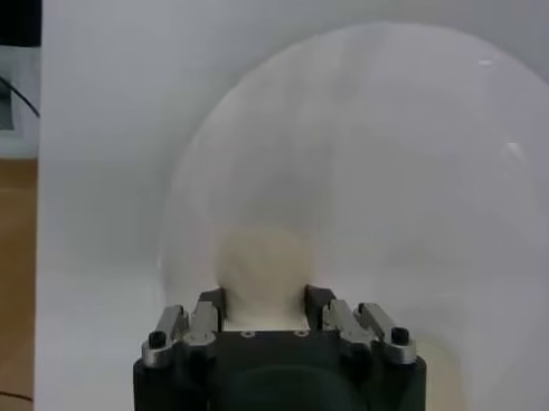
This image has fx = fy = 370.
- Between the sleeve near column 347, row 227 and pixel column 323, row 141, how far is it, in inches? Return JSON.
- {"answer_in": null}
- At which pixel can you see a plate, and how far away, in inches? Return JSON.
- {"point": [391, 168], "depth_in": 10.5}
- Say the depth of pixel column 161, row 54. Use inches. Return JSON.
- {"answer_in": 10.1}
